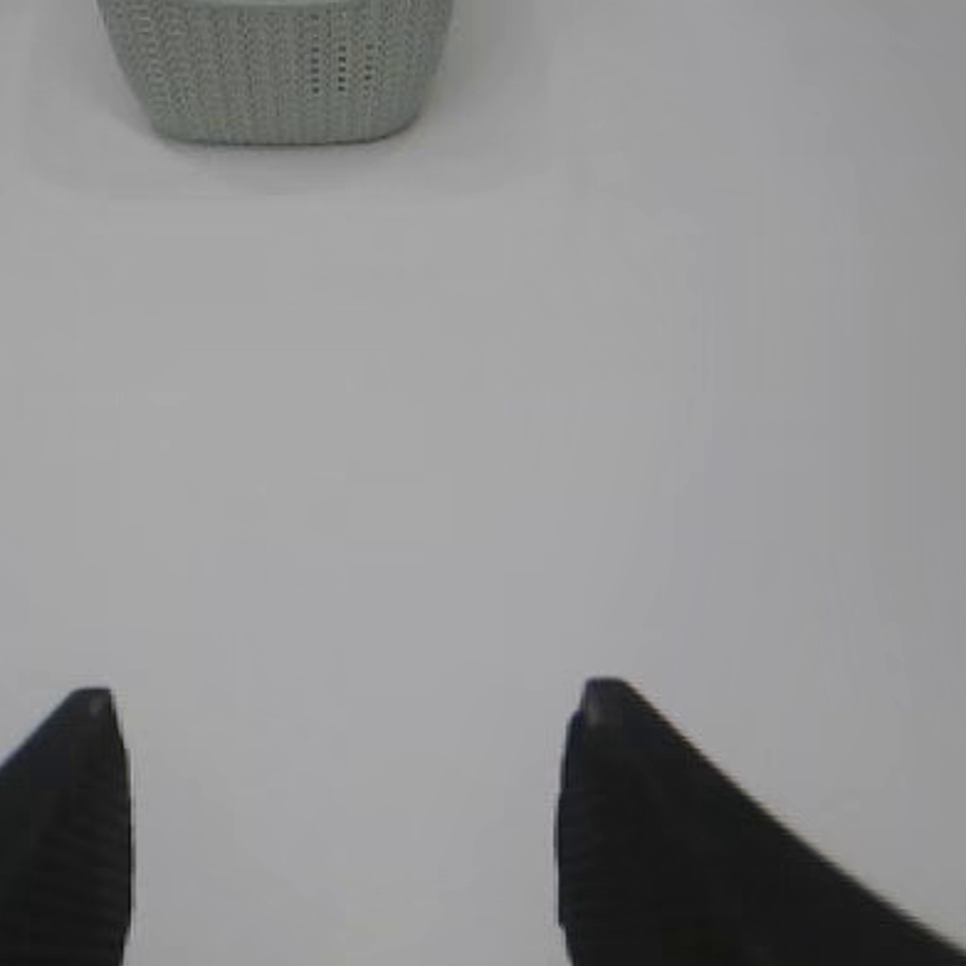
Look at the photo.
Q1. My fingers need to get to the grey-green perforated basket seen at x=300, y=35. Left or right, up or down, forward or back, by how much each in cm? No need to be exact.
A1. 1cm to the left, 3cm up, 39cm forward

